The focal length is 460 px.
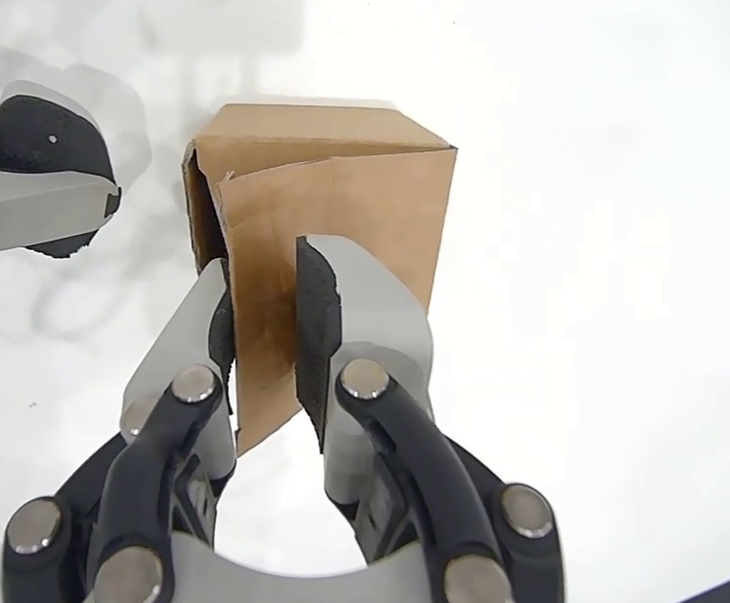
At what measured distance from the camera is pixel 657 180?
24.3cm

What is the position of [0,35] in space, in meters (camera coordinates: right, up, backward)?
(-0.157, 0.114, -0.169)

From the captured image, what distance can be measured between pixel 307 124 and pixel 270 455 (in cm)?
23.2

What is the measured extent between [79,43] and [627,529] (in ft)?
1.603

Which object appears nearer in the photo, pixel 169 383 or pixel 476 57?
pixel 169 383

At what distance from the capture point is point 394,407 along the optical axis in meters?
0.079

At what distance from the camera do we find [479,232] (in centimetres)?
24.6

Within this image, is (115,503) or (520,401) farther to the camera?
(520,401)

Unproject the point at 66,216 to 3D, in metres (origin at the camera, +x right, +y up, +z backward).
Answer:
(-0.100, 0.028, -0.141)

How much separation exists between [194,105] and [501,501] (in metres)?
0.196

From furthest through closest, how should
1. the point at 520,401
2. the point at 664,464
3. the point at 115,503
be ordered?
the point at 664,464 > the point at 520,401 > the point at 115,503

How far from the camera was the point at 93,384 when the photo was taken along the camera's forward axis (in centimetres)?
26.3

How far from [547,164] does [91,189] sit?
0.204m

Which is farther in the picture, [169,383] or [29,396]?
[29,396]

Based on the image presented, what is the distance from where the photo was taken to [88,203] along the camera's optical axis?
0.145 m

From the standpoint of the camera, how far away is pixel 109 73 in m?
0.184

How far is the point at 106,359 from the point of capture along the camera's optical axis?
0.256m

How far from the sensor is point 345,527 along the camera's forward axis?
0.353 m

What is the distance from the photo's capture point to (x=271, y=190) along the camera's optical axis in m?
0.112

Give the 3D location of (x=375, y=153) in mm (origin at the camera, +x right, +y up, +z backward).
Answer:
(2, 41, -127)

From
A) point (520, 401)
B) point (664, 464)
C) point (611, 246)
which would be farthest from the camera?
point (664, 464)

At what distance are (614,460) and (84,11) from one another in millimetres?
412

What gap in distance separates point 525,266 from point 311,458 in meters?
0.184
